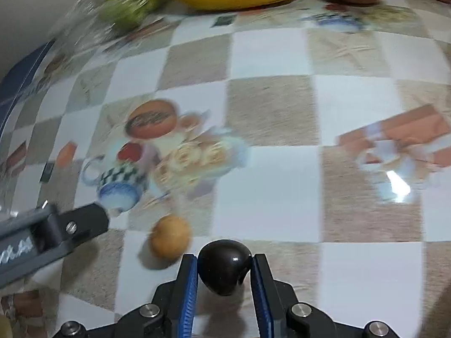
Input: How broad is the dark glossy fruit at (223, 262)? Use m. Digits only.
Output: 0.024
Input: 0.039 m wide hole, the small tan round fruit at (171, 233) pass or not
Output: yes
Input: which one is more distant the dark glossy fruit at (223, 262) or the small tan round fruit at (171, 233)
Output: small tan round fruit
